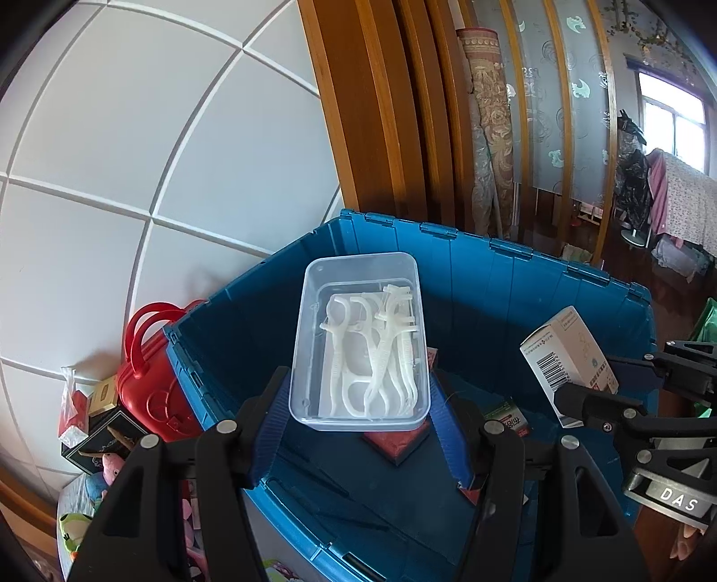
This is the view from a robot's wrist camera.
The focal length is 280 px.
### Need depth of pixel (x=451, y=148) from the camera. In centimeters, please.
73.4

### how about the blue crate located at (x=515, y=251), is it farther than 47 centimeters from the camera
No

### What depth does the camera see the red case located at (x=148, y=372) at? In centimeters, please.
36.9

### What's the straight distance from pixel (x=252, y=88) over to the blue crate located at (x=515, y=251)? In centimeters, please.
60.4

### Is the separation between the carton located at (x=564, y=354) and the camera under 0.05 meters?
No

